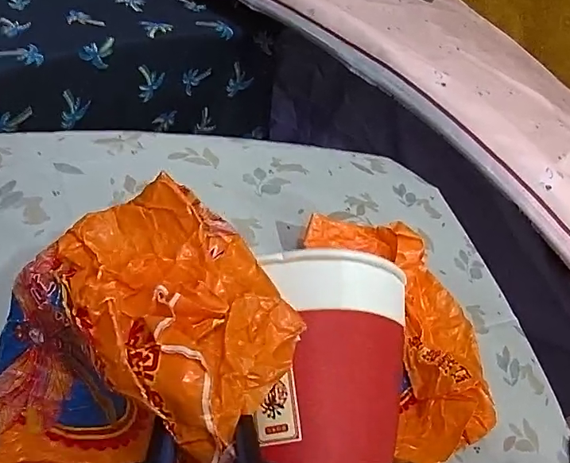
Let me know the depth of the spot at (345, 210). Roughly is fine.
roughly 33 centimetres
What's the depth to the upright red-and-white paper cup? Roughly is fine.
roughly 14 centimetres
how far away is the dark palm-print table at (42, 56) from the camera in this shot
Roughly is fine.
roughly 42 centimetres
